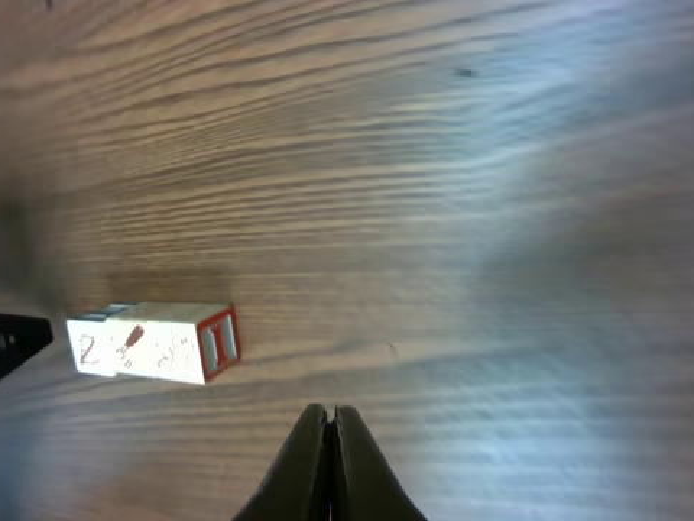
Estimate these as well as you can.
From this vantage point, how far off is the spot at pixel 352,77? The depth is 187 millimeters.
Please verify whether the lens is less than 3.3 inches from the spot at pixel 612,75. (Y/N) N.
